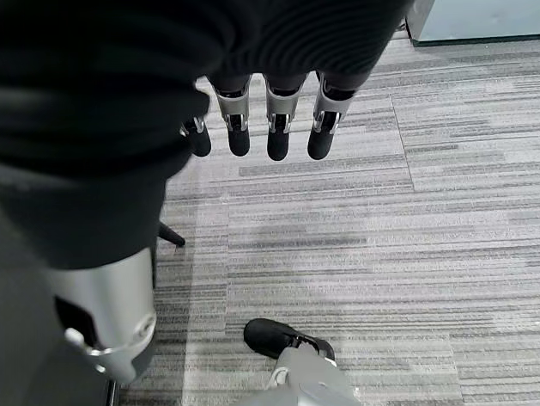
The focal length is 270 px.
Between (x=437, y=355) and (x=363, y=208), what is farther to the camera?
(x=363, y=208)

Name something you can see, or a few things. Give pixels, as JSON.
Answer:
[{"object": "striped grey floor", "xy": [425, 237]}]

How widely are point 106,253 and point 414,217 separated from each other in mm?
671

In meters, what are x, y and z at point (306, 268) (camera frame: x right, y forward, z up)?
(0.080, 0.604, -0.148)

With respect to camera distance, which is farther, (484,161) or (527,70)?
(527,70)

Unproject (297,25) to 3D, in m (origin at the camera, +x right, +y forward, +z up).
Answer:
(0.007, 0.075, 0.047)

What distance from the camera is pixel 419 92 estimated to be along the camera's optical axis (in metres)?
0.760

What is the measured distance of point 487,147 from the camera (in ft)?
2.226

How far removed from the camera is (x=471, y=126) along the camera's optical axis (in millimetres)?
705

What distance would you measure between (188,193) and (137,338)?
664mm

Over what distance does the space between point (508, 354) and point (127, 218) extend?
712 millimetres

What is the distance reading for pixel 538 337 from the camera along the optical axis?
0.514 m

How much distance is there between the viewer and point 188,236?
2.188 feet

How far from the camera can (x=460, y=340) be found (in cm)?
52.5

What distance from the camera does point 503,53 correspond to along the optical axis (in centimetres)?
78.4

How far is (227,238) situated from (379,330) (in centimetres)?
38.2

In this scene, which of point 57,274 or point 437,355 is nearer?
point 57,274

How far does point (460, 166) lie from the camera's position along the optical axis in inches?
26.18
